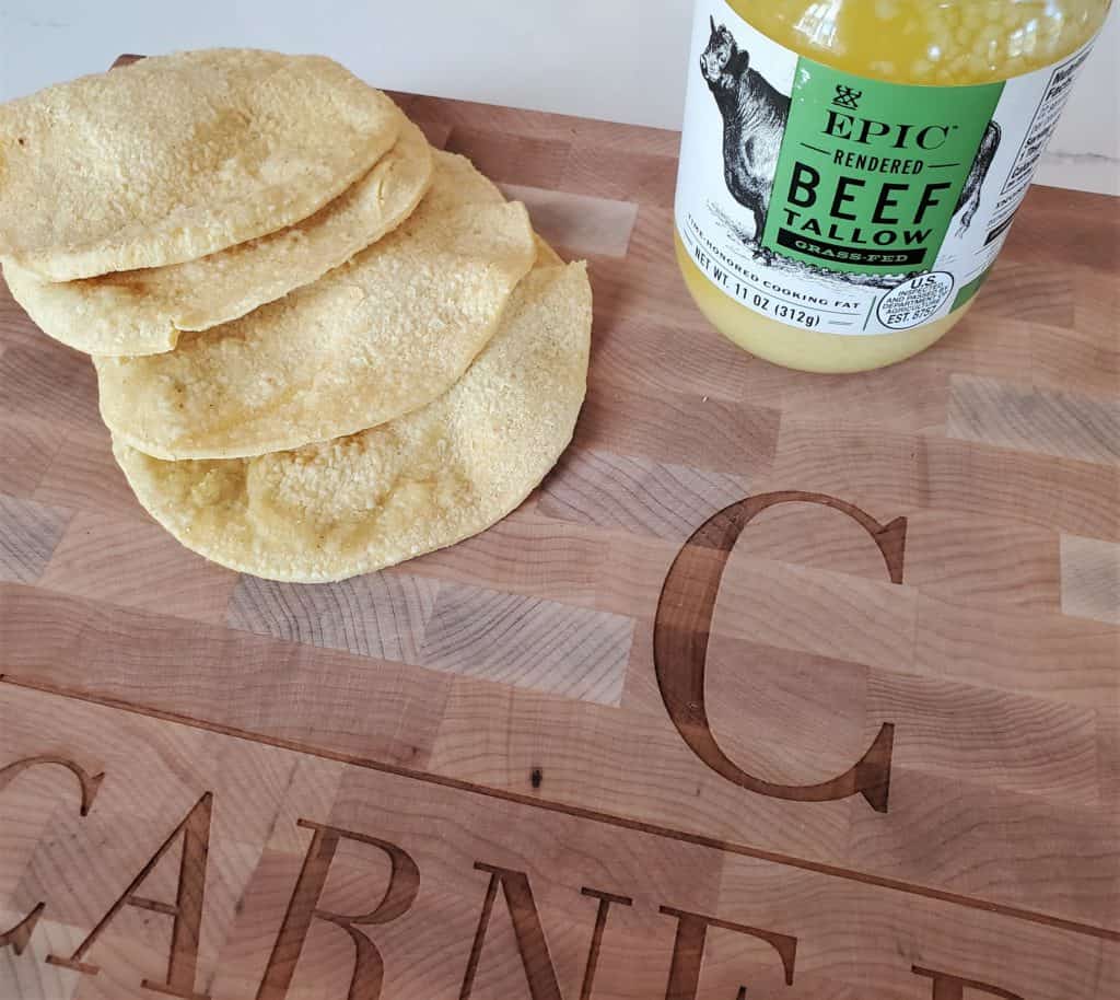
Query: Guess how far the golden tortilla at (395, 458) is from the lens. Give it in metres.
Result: 0.35 metres
